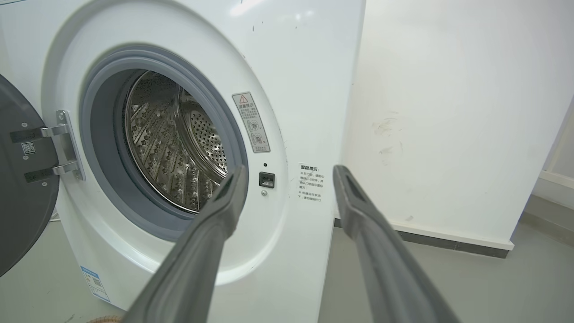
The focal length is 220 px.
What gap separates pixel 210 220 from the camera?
3.04 inches

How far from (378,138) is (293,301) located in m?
0.651

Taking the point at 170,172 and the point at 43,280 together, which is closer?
the point at 170,172

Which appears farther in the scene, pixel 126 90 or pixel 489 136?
pixel 489 136

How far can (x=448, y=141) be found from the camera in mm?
757

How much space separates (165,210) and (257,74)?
1.295 feet

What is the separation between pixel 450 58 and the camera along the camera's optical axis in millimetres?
685

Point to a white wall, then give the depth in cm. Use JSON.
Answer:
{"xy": [448, 112], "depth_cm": 73.2}

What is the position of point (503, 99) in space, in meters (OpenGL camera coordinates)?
(0.691, 0.184, -0.673)

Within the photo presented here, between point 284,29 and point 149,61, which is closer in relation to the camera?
point 284,29

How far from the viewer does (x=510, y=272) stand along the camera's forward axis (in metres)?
0.750

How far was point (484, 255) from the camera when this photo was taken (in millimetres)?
826

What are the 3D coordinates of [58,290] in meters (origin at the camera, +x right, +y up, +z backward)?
(-0.683, -0.399, -0.623)

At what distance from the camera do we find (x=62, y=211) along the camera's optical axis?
0.477 metres

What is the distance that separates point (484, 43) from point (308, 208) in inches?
31.19

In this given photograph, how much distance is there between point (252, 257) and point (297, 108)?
0.857 ft

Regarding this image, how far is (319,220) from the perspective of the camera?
292 mm

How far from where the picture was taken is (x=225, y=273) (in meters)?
0.399
